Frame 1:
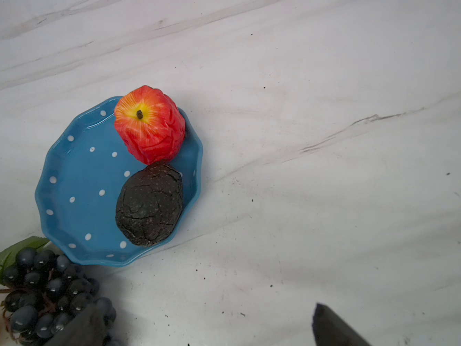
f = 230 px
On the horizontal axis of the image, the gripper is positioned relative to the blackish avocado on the right.
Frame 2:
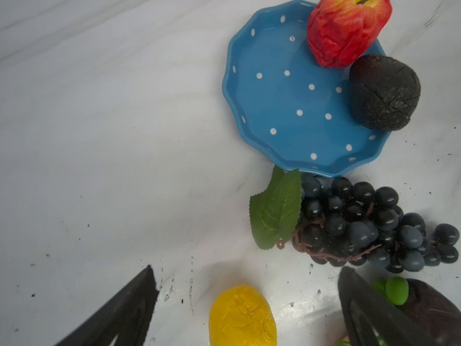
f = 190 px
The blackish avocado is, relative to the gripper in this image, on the right.
